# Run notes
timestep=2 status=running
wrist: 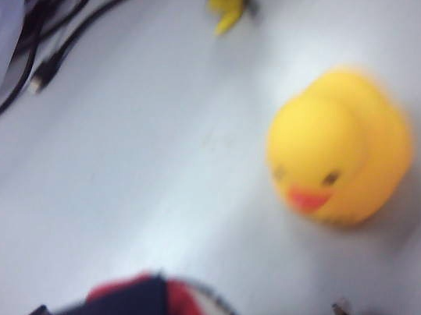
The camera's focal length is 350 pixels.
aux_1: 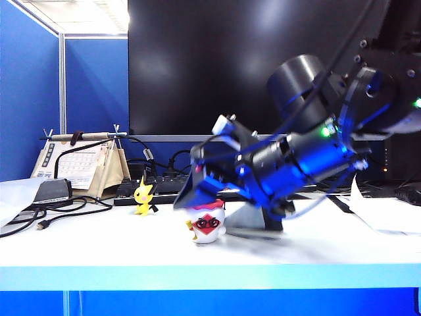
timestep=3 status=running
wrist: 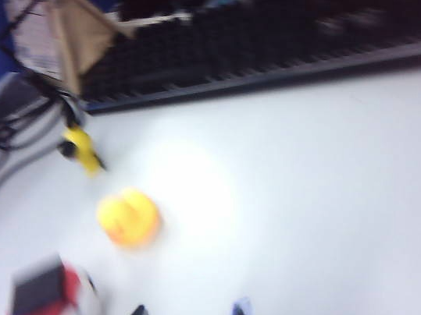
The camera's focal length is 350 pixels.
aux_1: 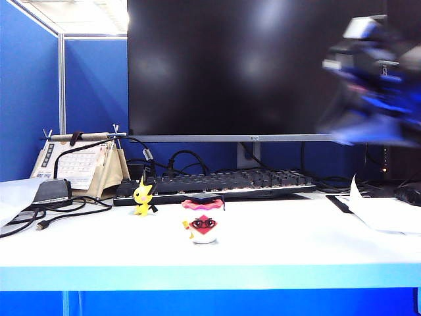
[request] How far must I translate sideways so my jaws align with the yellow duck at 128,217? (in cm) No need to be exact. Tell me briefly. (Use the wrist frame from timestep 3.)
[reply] Should be 7 centimetres to the left.
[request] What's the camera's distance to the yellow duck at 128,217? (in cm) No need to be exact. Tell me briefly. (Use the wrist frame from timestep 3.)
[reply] Roughly 28 centimetres.
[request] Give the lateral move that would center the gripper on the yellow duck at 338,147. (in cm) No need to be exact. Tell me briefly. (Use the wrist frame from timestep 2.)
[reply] For the yellow duck at 338,147: 4 centimetres to the right.
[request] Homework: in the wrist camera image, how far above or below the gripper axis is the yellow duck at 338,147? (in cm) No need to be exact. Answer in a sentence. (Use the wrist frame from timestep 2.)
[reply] Moving 4 centimetres up aligns it.
